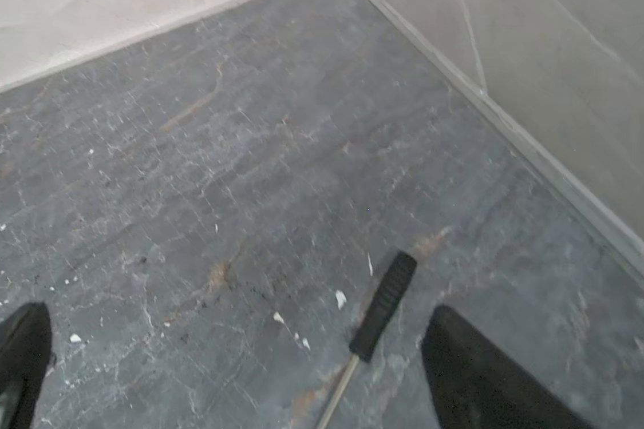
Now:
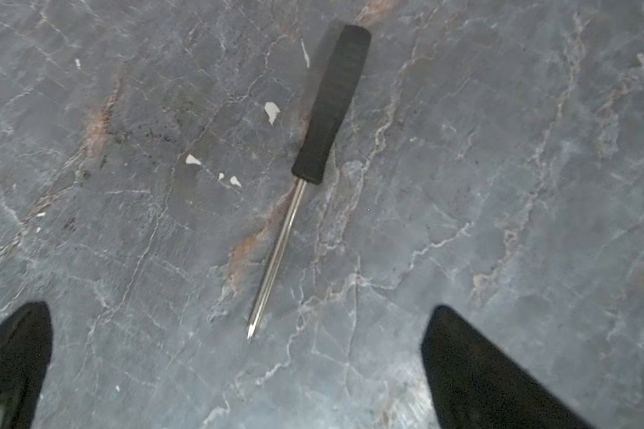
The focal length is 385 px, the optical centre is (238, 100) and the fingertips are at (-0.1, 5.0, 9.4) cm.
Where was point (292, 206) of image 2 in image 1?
[345, 377]
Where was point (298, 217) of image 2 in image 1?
[349, 387]
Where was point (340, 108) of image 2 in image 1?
[389, 311]
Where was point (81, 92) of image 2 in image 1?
[214, 247]
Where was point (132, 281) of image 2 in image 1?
[217, 398]
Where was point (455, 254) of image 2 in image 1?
out of view
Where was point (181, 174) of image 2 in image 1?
[268, 326]
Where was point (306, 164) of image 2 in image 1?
[360, 342]
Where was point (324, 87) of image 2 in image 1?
[380, 292]
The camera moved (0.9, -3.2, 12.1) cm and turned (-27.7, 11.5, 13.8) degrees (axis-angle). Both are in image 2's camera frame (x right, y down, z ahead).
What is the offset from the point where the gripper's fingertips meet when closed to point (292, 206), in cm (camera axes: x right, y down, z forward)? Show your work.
Same point in image 1: (345, 377)
Lens distortion: small, but non-square pixels can throw off triangulation
Depth ≈ 18.1 cm
Right of the camera ≈ 2.6 cm
Down from the camera ≈ 4.7 cm
From the fingertips = (right, down, depth) - fingertips = (2.6, 4.7, 18.1) - (-0.1, 5.0, 9.4) = (2.7, -0.3, 8.7) cm
Between the fingers? no
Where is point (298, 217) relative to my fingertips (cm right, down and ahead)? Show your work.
Same point in image 1: (349, 387)
Lens distortion: small, but non-square pixels can throw off triangulation
Depth ≈ 18.7 cm
Right of the camera ≈ 2.9 cm
Down from the camera ≈ 5.3 cm
From the fingertips = (right, down, depth) - fingertips = (2.9, 5.3, 18.7) - (-0.1, 5.0, 9.4) = (3.0, 0.3, 9.3) cm
Between the fingers? no
